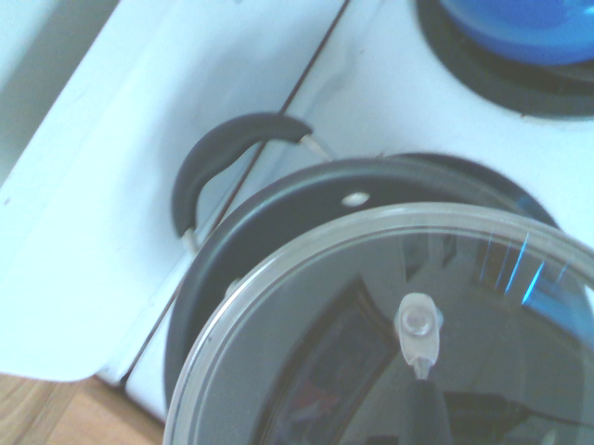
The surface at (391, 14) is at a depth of 35.7 cm.
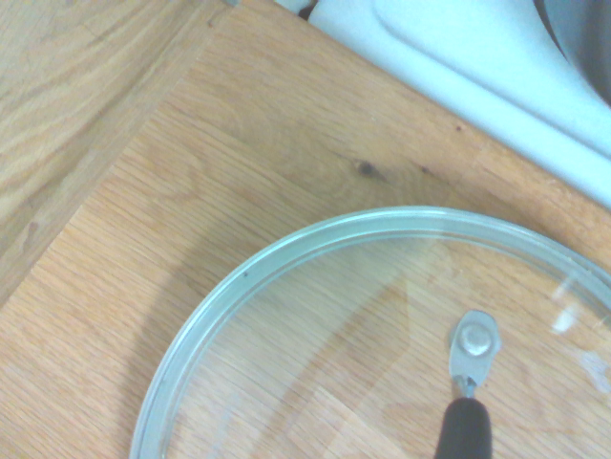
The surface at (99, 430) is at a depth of 19.0 cm.
